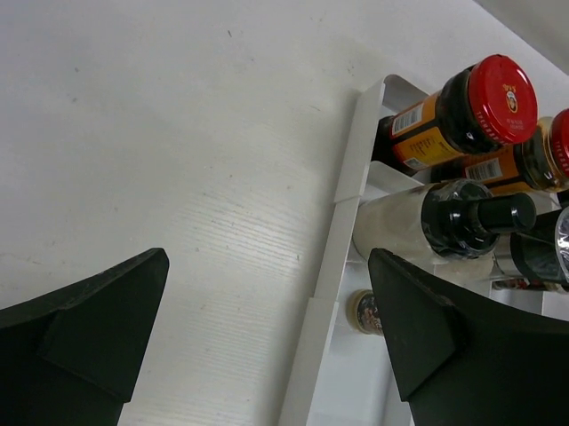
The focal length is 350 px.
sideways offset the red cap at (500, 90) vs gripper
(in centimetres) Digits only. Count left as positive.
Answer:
-15.9
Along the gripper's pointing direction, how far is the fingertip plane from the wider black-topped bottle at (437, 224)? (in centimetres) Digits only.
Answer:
6.7
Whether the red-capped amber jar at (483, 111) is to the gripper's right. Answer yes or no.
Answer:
Yes.
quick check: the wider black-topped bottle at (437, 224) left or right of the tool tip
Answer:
right
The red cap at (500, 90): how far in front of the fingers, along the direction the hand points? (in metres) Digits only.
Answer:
0.137
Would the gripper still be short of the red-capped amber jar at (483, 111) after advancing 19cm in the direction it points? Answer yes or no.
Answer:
No.
